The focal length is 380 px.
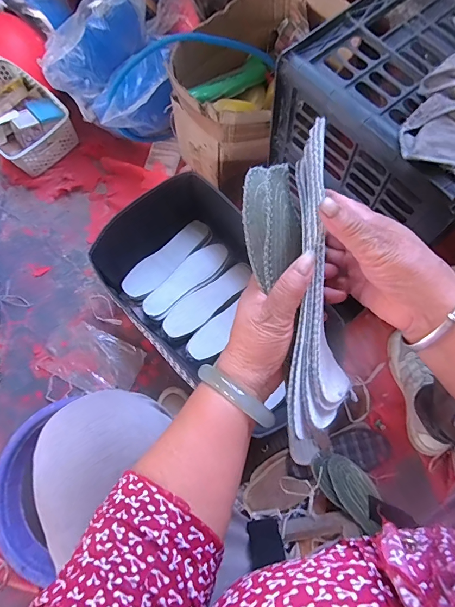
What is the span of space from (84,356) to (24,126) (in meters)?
0.588

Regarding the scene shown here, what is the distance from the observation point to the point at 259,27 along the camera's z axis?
87.5cm

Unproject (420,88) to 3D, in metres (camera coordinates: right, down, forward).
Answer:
(0.212, -0.236, 0.418)

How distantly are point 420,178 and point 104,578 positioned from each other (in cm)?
44.4

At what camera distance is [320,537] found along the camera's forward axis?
2.276 feet

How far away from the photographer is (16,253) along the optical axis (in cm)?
92.2

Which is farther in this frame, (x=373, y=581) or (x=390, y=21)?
(x=390, y=21)

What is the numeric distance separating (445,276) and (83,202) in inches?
35.53

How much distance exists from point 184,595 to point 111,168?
0.948 meters

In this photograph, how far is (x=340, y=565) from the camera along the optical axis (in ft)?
0.798

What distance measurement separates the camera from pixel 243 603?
234 mm

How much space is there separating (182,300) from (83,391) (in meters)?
0.284

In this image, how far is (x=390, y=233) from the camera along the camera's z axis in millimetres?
284

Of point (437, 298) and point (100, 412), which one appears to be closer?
point (437, 298)

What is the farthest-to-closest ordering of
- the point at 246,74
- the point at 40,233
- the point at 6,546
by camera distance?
the point at 40,233 > the point at 246,74 > the point at 6,546

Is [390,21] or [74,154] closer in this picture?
[390,21]

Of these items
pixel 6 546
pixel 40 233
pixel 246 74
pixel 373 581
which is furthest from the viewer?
pixel 40 233

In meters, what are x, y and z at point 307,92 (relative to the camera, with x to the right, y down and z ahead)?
(0.095, -0.251, 0.452)

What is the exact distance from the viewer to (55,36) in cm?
90.3

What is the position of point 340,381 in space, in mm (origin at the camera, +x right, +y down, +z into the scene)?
(97, 68, 329)

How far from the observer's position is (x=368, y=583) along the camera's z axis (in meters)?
0.226

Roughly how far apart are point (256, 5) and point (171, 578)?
0.996 meters

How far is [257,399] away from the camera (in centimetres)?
29.8
